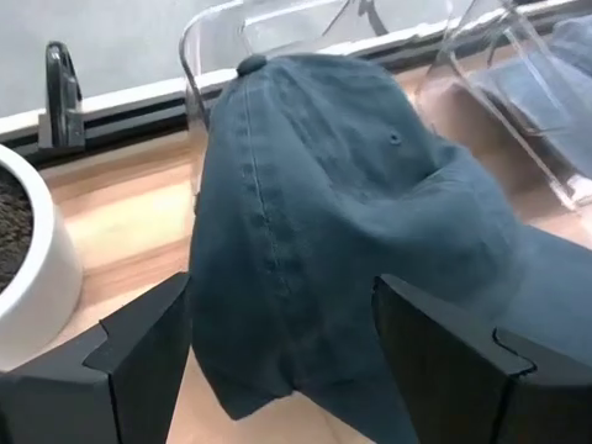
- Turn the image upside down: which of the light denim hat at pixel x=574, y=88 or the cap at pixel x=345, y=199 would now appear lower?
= the light denim hat
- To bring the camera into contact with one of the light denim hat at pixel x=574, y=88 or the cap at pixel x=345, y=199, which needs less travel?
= the cap
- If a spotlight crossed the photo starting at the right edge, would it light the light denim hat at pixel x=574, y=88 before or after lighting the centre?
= before
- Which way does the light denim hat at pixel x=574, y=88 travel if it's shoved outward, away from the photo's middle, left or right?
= right
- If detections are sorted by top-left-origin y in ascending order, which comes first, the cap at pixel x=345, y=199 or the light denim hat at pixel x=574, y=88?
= the light denim hat
